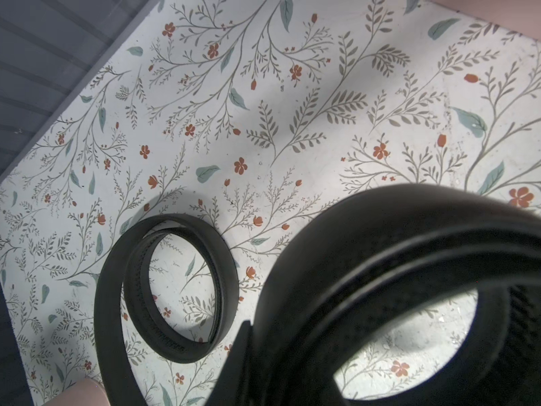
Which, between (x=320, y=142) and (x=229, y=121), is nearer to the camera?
(x=320, y=142)

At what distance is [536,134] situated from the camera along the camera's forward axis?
0.170 meters

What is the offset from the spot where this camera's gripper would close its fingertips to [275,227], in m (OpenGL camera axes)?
(0.004, 0.026, -0.145)

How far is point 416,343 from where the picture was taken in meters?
0.196

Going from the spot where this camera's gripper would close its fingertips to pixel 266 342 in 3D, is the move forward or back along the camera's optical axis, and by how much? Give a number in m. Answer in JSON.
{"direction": "back", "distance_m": 0.028}

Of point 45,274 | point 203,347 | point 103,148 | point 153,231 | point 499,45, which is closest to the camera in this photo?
point 499,45

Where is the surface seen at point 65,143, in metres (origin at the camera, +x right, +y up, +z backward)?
(-0.316, 0.086, -0.355)

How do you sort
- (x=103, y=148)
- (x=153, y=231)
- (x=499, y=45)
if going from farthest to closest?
(x=103, y=148) → (x=153, y=231) → (x=499, y=45)

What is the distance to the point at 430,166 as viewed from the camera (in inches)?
7.60

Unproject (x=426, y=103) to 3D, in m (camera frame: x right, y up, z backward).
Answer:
(0.135, 0.080, -0.194)

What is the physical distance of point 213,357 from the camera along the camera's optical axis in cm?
26.5

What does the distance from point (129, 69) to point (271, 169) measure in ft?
0.806

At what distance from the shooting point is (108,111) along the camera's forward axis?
1.061 ft

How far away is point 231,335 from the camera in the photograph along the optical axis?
0.257 m

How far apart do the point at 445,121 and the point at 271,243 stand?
18.8cm

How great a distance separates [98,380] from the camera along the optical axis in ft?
1.079

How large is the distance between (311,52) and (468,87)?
140 mm

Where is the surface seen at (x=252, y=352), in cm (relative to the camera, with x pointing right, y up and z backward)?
(-0.5, -4.3, -7.1)

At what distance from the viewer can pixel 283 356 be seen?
0.063 m

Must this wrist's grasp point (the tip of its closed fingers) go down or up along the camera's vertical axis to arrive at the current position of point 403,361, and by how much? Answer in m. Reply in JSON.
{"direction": "down", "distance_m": 0.081}

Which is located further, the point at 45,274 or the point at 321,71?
the point at 45,274

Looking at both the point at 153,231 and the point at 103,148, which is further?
the point at 103,148

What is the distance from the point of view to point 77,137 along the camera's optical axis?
345 millimetres

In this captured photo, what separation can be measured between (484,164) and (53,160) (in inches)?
21.60

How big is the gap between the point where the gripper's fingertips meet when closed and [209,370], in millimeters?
229

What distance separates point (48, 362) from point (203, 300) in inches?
12.64

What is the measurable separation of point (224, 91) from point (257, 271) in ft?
0.636
